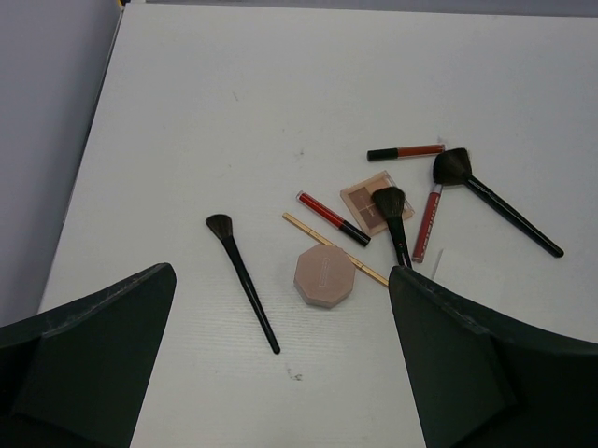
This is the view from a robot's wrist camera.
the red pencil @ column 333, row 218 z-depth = 17.0 inches
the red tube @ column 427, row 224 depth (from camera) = 17.0 inches
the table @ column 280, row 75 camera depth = 20.8 inches
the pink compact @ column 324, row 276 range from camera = 15.2 inches
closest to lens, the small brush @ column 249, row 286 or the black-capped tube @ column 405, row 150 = The small brush
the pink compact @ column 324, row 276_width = 2.5 inches
